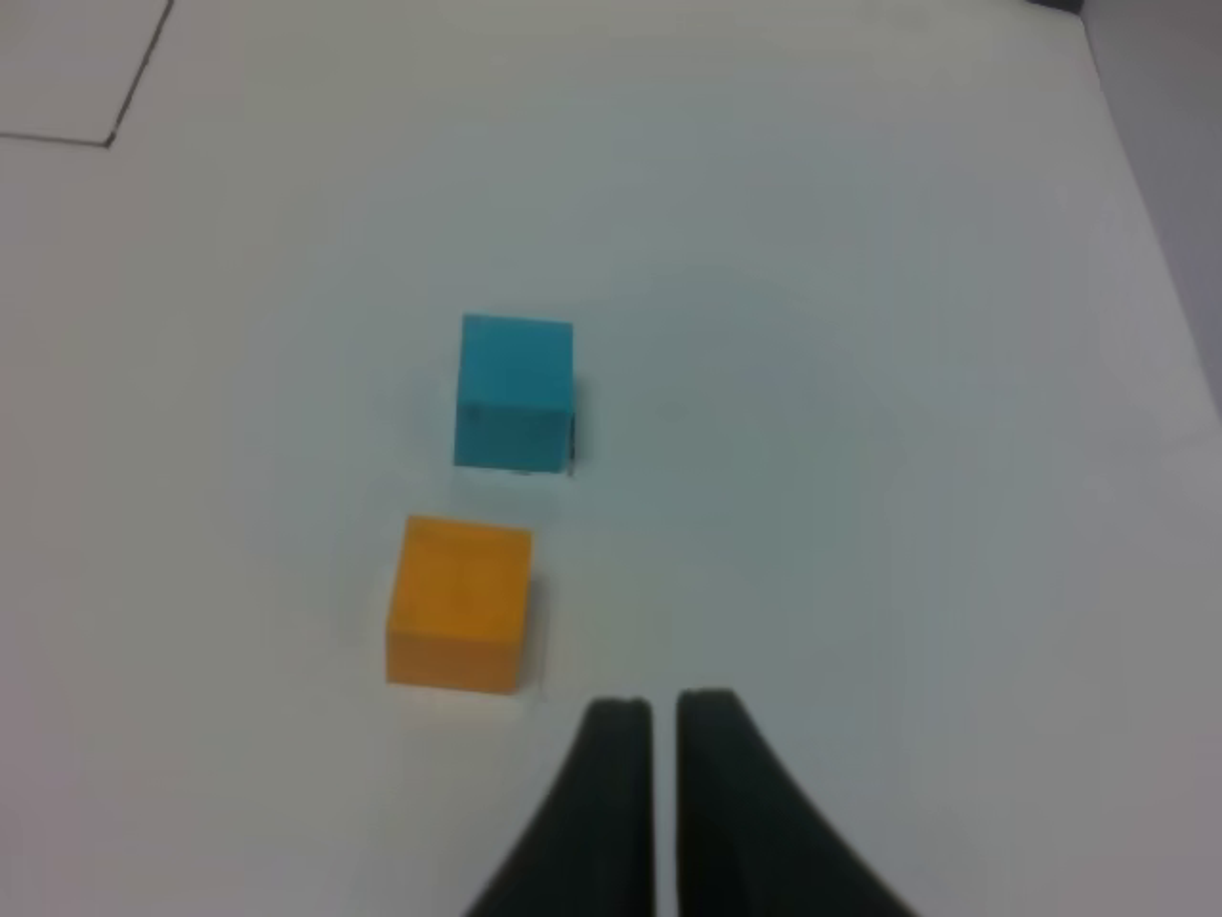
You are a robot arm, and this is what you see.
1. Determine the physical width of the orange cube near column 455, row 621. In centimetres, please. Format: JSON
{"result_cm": 4.0}
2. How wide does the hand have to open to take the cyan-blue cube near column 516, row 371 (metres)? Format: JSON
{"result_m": 0.040}
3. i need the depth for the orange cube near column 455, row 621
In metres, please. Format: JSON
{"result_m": 0.346}
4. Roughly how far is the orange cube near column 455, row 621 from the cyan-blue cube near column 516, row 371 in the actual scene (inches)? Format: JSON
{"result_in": 3.9}
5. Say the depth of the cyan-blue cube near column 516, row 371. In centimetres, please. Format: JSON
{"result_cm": 40.1}
